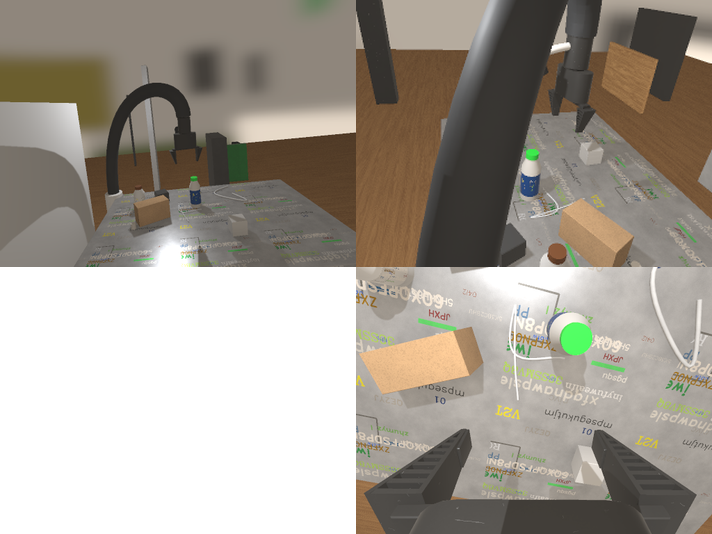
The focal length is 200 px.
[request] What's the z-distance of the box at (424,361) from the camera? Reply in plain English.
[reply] Estimated at 25.4 cm.
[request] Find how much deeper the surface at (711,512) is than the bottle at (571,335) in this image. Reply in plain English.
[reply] The surface at (711,512) sits 28.6 cm further back.
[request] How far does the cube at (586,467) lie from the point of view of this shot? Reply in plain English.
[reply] That's 35.5 cm.
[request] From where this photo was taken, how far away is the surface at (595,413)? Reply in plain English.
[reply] I'd estimate 36.8 cm.
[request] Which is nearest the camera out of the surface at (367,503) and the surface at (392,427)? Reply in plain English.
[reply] The nearer one is the surface at (392,427).
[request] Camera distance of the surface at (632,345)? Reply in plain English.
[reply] I'd say 31.5 cm.
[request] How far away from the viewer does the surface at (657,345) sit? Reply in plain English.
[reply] Estimated at 31.5 cm.
